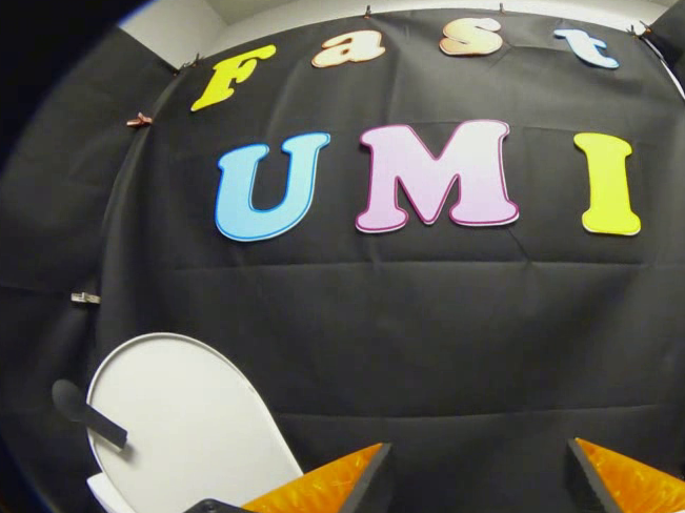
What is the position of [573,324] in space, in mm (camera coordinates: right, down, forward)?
(485, 159, 597)

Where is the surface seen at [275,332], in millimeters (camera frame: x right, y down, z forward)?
(-165, 190, 781)

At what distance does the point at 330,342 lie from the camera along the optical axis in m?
0.740

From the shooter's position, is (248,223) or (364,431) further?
(248,223)

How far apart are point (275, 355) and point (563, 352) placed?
2.139ft

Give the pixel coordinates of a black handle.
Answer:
(87, 413)

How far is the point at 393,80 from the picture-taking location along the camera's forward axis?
2.852ft

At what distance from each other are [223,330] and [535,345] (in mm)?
737

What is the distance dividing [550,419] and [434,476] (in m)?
0.312

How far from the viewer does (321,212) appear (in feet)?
2.696

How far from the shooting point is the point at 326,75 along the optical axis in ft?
3.109

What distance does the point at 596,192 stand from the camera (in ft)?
2.091

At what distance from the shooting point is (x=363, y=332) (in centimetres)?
72.6

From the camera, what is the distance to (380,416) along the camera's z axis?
2.201 feet

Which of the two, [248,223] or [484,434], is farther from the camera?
[248,223]

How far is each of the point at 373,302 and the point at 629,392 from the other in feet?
2.116

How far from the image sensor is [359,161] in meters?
0.828
